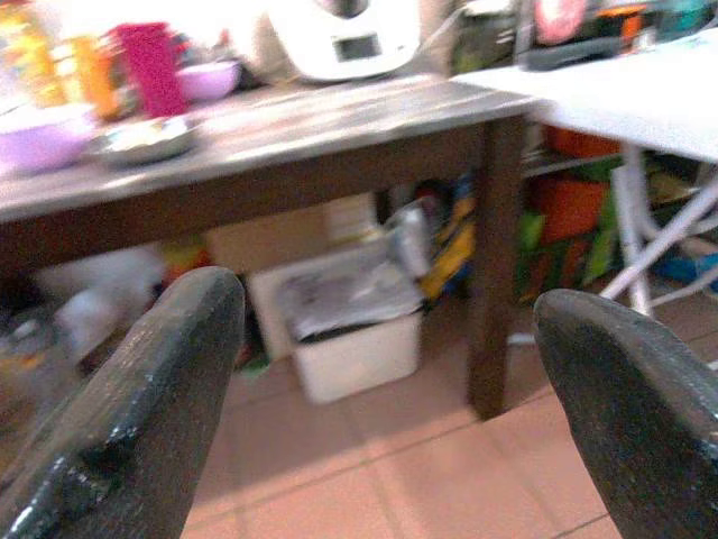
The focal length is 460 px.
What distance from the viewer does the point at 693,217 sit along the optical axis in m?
0.703

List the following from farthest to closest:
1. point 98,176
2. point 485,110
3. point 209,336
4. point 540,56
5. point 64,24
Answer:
point 64,24 → point 540,56 → point 485,110 → point 98,176 → point 209,336

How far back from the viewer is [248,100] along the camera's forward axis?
0.951 metres

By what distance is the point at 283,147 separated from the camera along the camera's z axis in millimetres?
594

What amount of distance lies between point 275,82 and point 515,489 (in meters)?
1.064

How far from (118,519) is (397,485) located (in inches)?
39.00

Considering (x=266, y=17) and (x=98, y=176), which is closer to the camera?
(x=98, y=176)

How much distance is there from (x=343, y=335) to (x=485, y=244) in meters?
0.403

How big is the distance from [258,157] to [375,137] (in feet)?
0.511

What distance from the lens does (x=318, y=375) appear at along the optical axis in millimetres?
1102

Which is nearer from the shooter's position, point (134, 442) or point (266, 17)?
point (134, 442)

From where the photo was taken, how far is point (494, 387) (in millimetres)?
1011

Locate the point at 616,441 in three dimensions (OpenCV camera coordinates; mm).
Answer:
(43, 29, 75)

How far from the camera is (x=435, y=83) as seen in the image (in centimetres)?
86.4

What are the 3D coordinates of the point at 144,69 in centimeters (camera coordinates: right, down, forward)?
(-39.3, -36.0, 82.2)

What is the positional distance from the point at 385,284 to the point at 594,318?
1030mm

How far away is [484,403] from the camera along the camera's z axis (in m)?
1.028

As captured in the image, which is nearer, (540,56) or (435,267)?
(540,56)

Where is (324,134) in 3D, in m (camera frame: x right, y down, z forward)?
(-0.049, -0.182, 0.623)

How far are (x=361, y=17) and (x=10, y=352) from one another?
1.033 metres

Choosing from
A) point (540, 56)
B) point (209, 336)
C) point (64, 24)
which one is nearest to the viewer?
point (209, 336)

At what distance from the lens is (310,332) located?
101.7 centimetres

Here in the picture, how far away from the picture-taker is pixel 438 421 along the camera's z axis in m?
1.066
